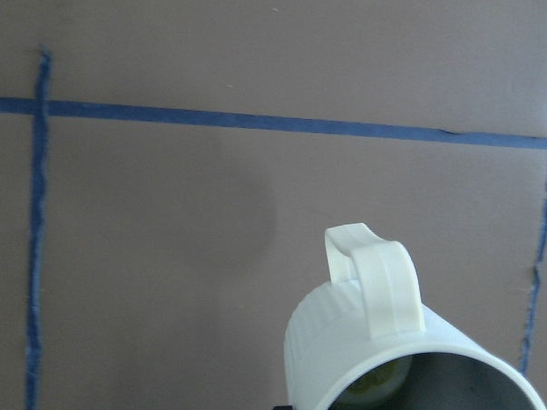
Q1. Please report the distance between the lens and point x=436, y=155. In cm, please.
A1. around 33.6 cm

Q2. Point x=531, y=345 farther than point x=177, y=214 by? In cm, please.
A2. around 8.4 cm

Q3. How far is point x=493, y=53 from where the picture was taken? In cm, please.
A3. around 33.8 cm

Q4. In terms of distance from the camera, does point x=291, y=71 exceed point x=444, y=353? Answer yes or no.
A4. yes

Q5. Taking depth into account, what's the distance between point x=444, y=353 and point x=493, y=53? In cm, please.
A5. around 26.1 cm

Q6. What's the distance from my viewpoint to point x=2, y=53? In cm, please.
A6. around 25.9 cm

